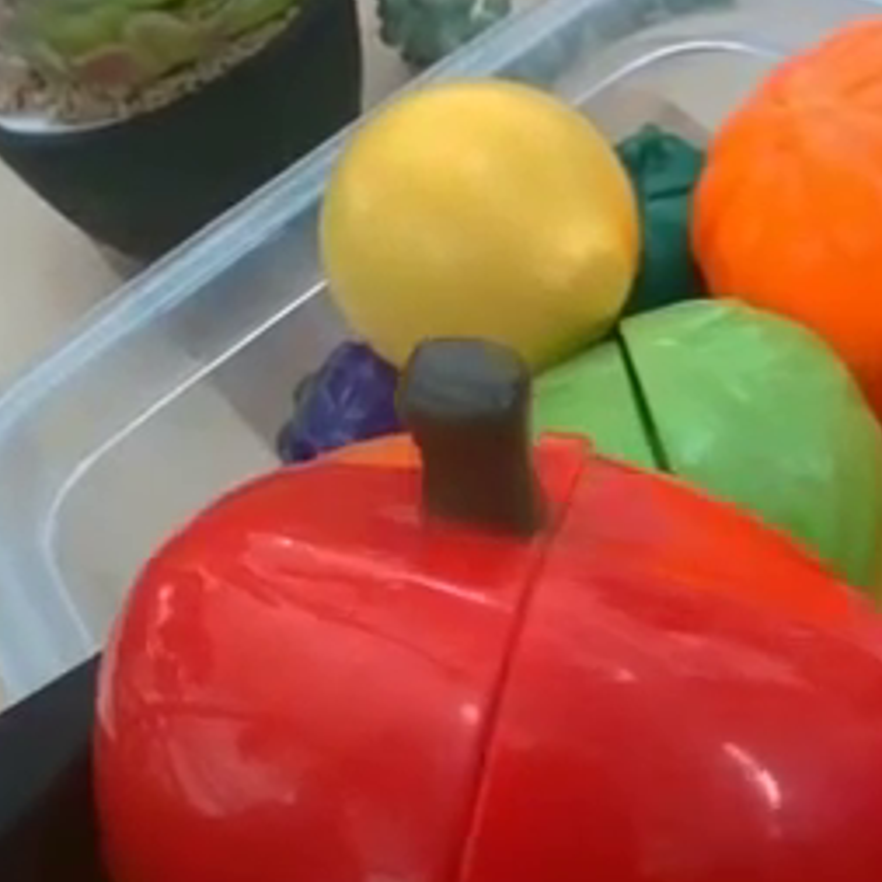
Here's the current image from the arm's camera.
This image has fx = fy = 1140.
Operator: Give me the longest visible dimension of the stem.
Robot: Roughly 1.1 cm at its longest.
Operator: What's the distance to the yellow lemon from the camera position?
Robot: Roughly 14.8 cm.
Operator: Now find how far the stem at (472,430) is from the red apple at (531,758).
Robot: It's about 1.9 cm.
